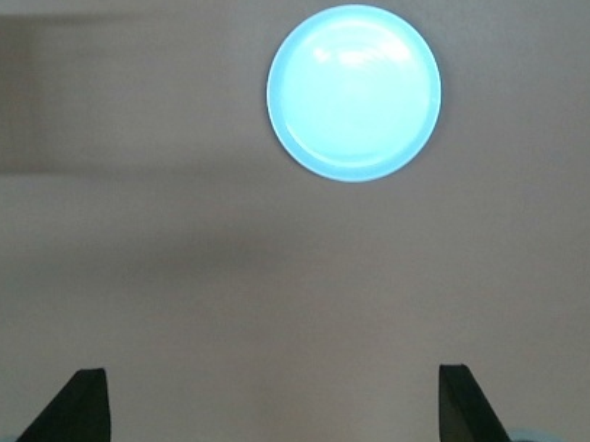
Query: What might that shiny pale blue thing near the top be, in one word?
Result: Plate
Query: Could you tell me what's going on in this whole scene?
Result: A shiny, pale blue round item that looks like a plate lies on a plain greyish-brown surface, near the top of the view. Two dark gripper fingers poke in from the bottom edge, and soft shadows fall across the left side. The rest of the surface is mostly empty.
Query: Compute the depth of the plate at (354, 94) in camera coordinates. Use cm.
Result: Approximately 59.4 cm
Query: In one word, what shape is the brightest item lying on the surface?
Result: Round
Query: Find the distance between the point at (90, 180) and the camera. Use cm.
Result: Approximately 62.8 cm
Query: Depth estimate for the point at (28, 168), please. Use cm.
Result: Approximately 62.7 cm
